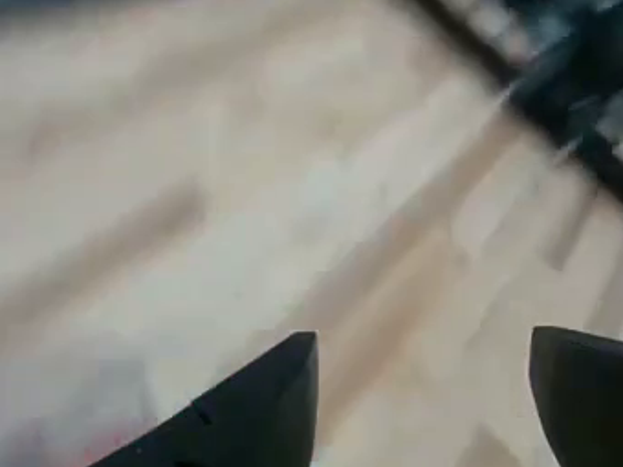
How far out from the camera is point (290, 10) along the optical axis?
2.203 ft

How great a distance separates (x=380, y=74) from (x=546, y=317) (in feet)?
1.078

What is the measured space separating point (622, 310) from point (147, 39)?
0.568 m

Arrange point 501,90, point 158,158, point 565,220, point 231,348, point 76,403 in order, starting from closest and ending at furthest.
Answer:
point 76,403
point 231,348
point 158,158
point 565,220
point 501,90

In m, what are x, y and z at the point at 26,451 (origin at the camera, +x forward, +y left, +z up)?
(0.317, 0.147, -0.113)

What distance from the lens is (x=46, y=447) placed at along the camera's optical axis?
1.052 feet

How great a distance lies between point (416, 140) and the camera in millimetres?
642

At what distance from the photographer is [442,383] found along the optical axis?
0.464 metres

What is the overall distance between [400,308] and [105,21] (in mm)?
350

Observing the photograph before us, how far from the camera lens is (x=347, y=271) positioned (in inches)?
19.23

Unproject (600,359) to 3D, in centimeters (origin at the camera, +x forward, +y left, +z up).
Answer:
(7.8, -4.0, -1.7)

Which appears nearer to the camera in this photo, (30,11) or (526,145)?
(30,11)

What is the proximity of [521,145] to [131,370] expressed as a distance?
0.571m

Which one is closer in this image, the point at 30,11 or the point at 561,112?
the point at 30,11

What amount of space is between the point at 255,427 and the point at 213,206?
1.311 ft

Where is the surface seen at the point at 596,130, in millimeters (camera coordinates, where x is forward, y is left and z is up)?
(765, -382, 138)

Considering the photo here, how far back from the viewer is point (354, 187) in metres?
0.551

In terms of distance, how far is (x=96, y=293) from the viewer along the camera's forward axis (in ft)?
1.255

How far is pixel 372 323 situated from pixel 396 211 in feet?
0.436

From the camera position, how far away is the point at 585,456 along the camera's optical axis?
7.9 cm

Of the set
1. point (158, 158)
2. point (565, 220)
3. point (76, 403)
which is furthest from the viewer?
point (565, 220)

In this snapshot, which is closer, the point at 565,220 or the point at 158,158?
the point at 158,158

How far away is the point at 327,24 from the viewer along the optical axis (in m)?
0.689
